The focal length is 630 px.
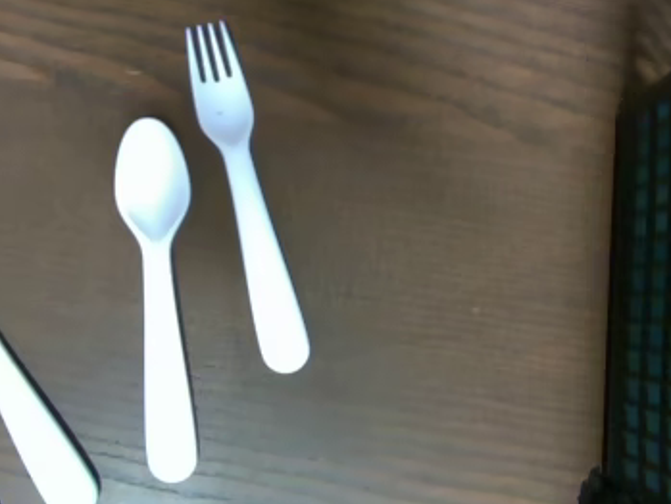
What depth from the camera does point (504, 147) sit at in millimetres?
312

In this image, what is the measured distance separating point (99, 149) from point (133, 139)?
0.063ft

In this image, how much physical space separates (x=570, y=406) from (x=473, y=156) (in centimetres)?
12.8

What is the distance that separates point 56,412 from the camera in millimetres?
265

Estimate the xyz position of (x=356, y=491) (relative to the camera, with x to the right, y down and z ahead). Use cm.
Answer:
(0.9, 11.0, 28.4)

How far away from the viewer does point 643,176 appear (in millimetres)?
297

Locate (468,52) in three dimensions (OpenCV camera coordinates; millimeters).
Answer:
(63, -96, 313)

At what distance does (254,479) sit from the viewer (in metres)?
0.276

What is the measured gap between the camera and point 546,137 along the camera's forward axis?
31.6cm

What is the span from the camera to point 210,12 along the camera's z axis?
0.294 meters

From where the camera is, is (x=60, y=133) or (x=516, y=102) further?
(x=516, y=102)

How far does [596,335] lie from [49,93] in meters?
0.282

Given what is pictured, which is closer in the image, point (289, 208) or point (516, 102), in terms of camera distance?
point (289, 208)

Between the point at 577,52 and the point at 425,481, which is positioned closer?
the point at 425,481

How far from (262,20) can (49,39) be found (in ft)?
0.324

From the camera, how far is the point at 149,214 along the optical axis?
27.2 centimetres

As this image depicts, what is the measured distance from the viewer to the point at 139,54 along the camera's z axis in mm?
286
